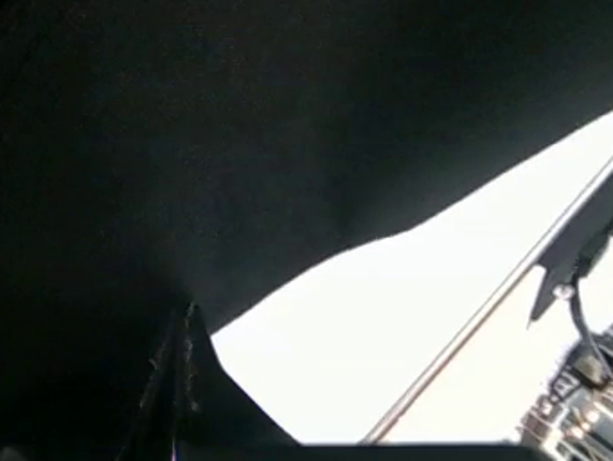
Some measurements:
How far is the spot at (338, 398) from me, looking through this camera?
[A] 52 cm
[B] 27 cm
[B] 27 cm
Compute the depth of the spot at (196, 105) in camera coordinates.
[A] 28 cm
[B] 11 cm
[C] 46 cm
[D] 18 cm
[B] 11 cm
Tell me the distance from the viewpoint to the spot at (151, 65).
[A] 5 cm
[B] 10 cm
[B] 10 cm
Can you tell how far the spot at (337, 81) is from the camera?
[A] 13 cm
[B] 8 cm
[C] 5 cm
[A] 13 cm
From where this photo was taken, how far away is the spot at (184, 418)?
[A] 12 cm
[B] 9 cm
[B] 9 cm
